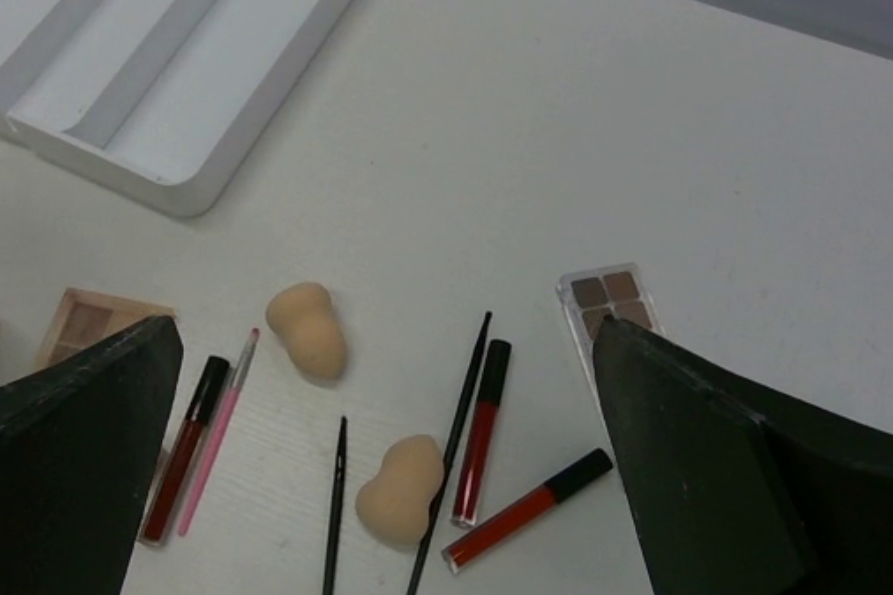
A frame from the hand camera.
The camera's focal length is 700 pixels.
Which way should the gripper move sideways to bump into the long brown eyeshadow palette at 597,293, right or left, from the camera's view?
right
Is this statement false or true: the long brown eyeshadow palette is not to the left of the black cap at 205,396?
true
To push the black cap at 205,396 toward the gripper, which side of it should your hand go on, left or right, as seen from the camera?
left
